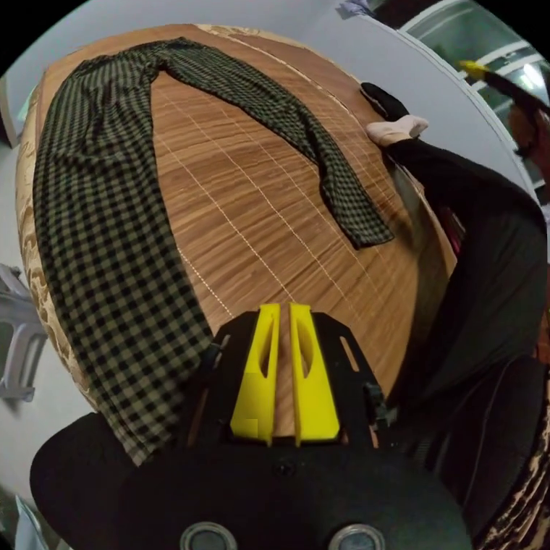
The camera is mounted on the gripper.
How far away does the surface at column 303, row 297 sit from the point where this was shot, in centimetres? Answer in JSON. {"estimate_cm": 29.3}
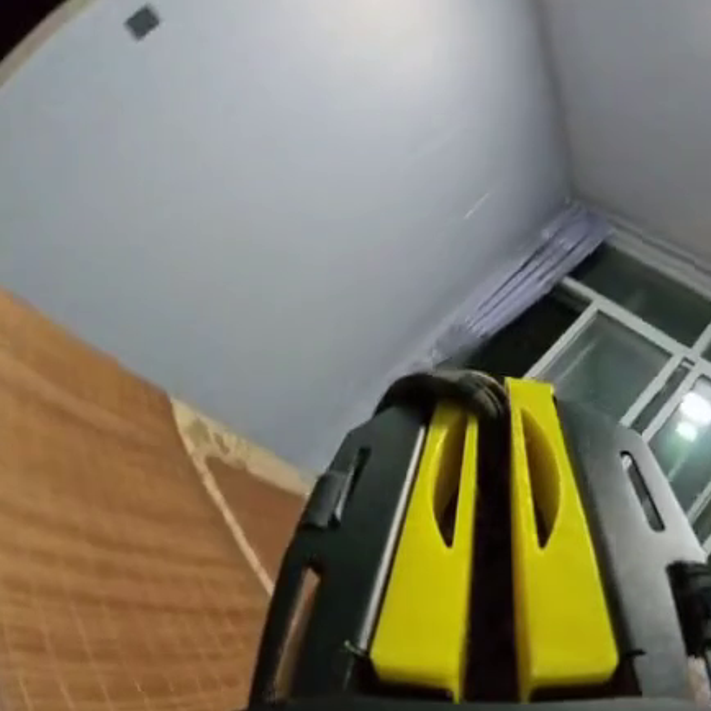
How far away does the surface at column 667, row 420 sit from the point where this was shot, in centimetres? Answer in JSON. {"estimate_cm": 274.2}
